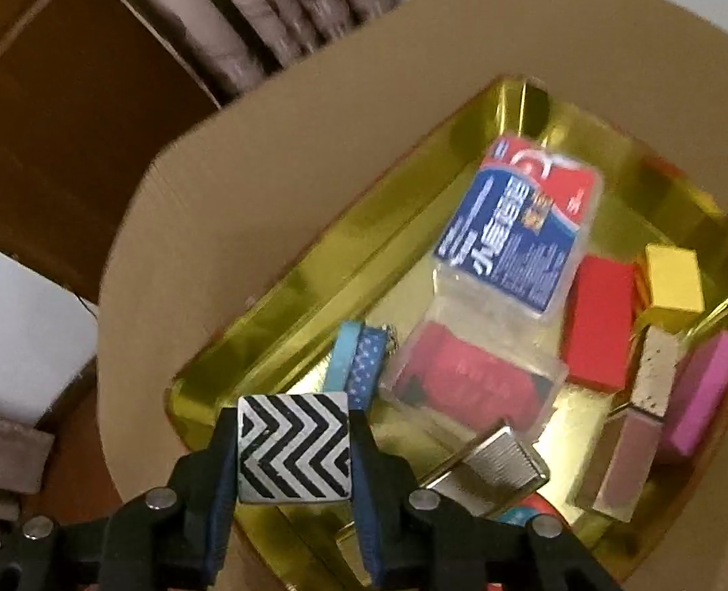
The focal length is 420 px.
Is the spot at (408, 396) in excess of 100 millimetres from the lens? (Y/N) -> Y
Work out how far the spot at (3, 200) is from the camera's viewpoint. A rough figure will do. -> around 620 millimetres
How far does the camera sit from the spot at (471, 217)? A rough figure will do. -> around 184 millimetres
